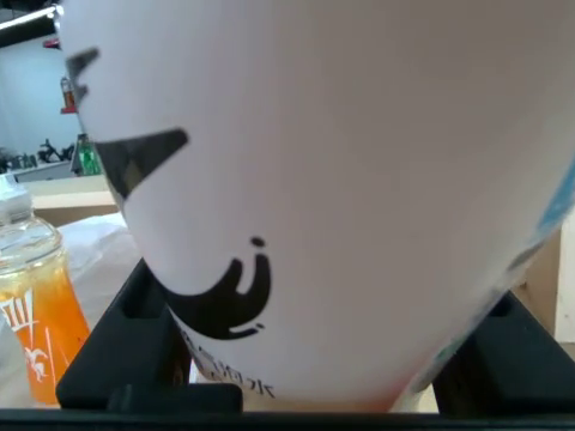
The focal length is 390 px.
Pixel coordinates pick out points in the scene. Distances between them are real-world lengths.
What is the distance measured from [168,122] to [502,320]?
75 mm

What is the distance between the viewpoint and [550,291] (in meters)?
0.371

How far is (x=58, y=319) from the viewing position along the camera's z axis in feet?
1.137

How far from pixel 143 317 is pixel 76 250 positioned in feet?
1.207

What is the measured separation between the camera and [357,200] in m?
0.048

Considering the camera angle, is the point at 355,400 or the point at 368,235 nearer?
the point at 368,235

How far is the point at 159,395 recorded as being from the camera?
62mm

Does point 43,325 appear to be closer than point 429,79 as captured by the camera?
No

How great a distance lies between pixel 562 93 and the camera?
1.70 inches

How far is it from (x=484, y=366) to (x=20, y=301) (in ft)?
1.208

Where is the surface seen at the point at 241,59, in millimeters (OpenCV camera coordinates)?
(-5, -16, 41)

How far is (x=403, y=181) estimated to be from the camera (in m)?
0.046

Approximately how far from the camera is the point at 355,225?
0.162ft

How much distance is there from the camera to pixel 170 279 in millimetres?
63

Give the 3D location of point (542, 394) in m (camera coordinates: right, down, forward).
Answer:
(0.042, 0.030, 0.066)

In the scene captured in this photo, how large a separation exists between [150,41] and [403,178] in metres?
0.032

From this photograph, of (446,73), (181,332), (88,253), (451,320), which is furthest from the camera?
(88,253)

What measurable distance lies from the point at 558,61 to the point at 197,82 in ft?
0.126

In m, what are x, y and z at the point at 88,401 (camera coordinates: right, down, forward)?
(-0.033, 0.031, 0.064)

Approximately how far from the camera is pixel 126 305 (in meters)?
0.084

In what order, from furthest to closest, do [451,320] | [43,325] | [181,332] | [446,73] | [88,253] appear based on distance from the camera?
[88,253] → [43,325] → [181,332] → [451,320] → [446,73]

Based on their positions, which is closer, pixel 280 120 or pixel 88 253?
pixel 280 120
